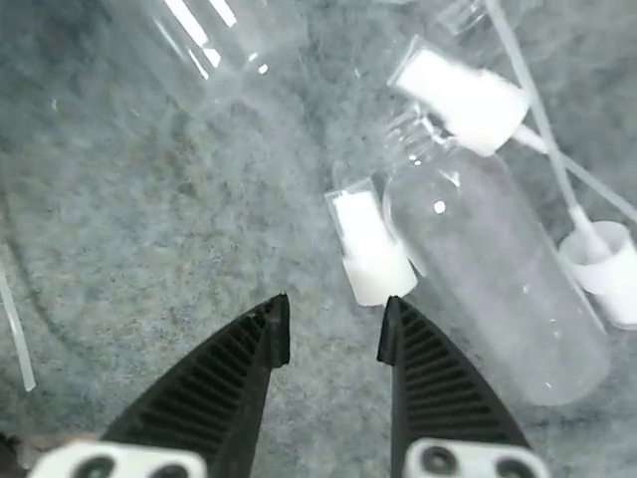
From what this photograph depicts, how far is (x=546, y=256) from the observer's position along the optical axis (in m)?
0.17

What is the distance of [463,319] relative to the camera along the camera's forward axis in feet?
0.59

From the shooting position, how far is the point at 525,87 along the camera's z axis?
0.510 ft

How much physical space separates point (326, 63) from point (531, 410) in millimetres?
169

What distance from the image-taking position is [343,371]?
0.19m

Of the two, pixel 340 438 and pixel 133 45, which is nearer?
pixel 133 45

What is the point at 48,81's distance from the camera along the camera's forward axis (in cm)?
14.7

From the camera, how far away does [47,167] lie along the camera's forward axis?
0.510ft

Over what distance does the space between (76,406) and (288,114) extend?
0.488 ft

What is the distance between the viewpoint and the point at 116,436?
0.08 m

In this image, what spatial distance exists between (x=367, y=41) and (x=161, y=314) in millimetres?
125

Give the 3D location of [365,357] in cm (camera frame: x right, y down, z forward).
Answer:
(1.6, 4.9, 18.6)

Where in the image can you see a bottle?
(498,268)

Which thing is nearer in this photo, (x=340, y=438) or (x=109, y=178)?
(x=109, y=178)

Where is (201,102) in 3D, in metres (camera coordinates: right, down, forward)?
(-0.042, -0.046, 0.151)

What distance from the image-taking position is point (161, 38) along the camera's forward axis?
0.474ft

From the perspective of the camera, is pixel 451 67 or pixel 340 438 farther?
pixel 340 438

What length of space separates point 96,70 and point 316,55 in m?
0.07
